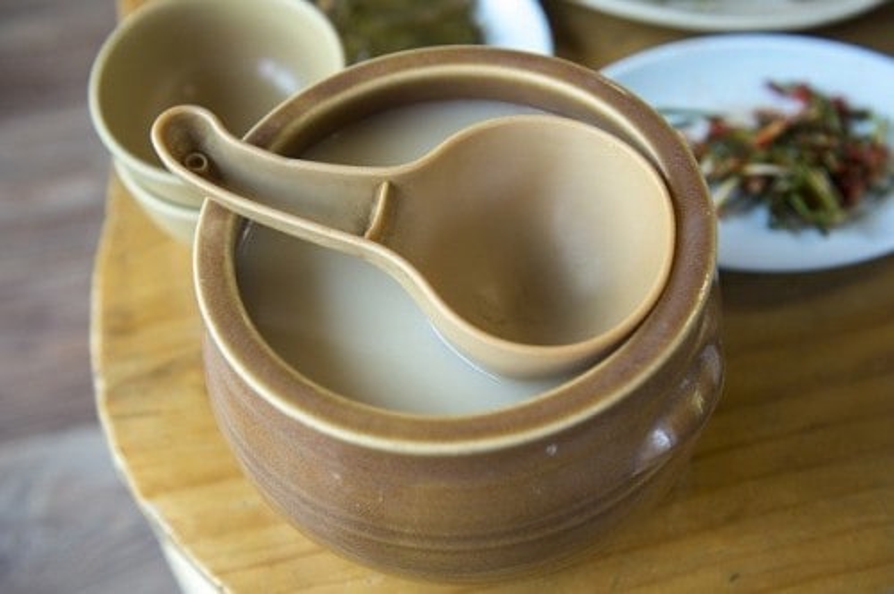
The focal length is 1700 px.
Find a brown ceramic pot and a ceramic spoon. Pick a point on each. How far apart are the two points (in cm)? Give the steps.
Brown ceramic pot: at (496, 453), depth ≈ 56.8 cm
Ceramic spoon: at (471, 228), depth ≈ 66.3 cm
Gap across the image ≈ 7.9 cm
Depth gap = 66.3 − 56.8 = 9.5 cm
Straight-line distance = √(gap across the image² + depth gap²) = √(7.9² + 9.5²) = 12.4 cm
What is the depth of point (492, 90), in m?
0.670
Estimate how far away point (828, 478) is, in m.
0.718
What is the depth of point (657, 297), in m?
0.594
